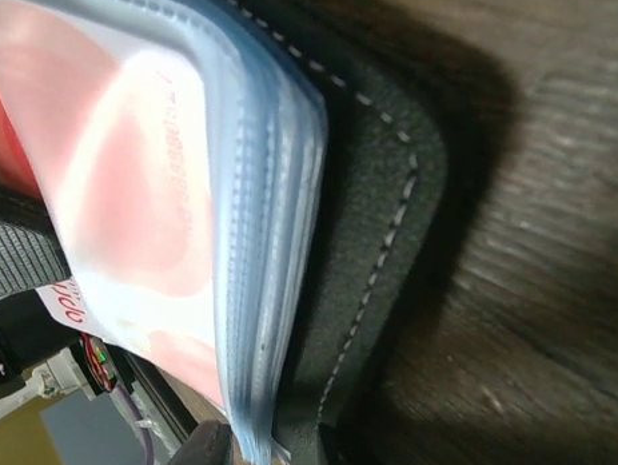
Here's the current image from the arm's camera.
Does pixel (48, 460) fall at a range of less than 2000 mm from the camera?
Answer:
no
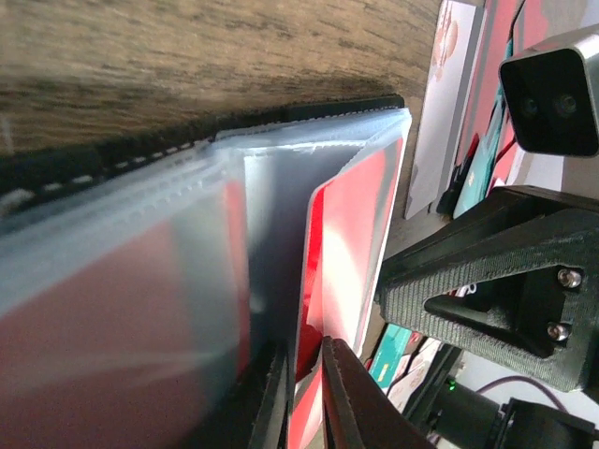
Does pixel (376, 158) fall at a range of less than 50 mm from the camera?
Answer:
no
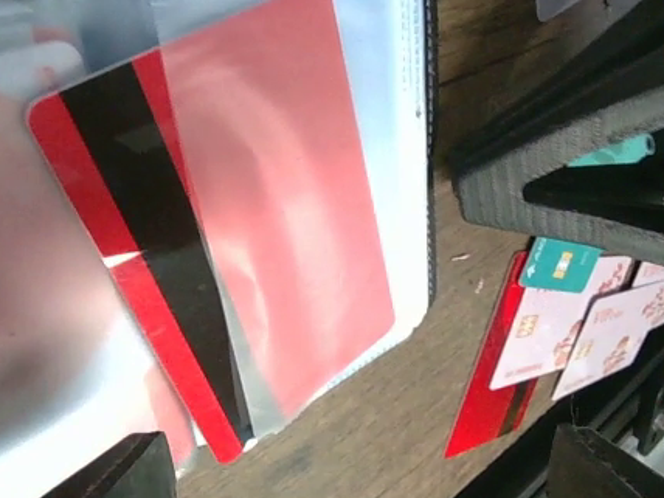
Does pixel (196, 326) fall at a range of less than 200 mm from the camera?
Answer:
yes
